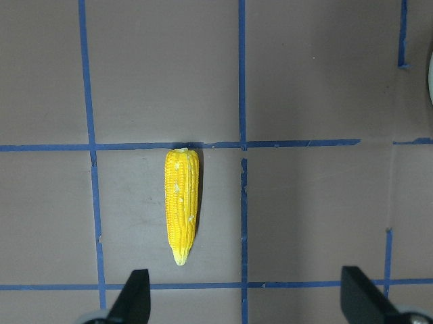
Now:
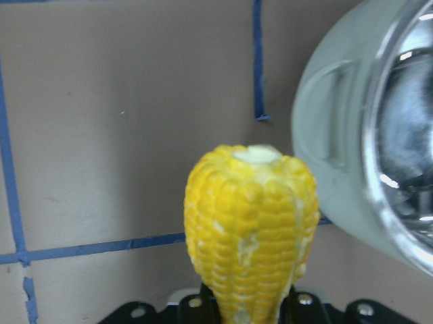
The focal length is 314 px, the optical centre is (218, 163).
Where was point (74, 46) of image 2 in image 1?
[292, 15]
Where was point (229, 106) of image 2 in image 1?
[381, 57]
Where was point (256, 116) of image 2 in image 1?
[398, 65]
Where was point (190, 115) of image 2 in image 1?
[356, 62]
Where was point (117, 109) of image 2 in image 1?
[311, 55]
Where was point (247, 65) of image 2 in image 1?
[396, 31]
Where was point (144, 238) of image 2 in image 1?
[317, 140]
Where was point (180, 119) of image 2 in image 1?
[349, 64]
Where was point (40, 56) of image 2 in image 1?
[271, 20]
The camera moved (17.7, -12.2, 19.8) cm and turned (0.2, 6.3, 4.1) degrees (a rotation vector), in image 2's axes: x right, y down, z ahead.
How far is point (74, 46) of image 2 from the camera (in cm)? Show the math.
Same point in image 1: (292, 15)
Lens distortion: small
With the camera's turn undone = (292, 15) rotated by (-0.2, -6.3, -4.1) degrees = (246, 15)
Shift in x = 246 - 74 = 172 px
Pixels from centre = 246 - 218 = 28 px
Depth = (focal length * move right - pixels from centre * move ahead) / shift = (314 * 17.7 - 28 * 19.8) / 172 = (5557.8 - 554.4) / 172 = 5003.4 / 172 = 29.1 cm
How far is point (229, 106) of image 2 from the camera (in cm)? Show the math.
Same point in image 1: (381, 57)
Lens distortion: small
With the camera's turn undone = (381, 57) rotated by (-0.2, -6.3, -4.1) degrees = (332, 54)
Shift in x = 332 - 229 = 103 px
Pixels from centre = 332 - 218 = 114 px
Depth = (focal length * move right - pixels from centre * move ahead) / shift = (314 * 17.7 - 114 * 19.8) / 103 = (5557.8 - 2257.2) / 103 = 3300.6 / 103 = 32.0 cm
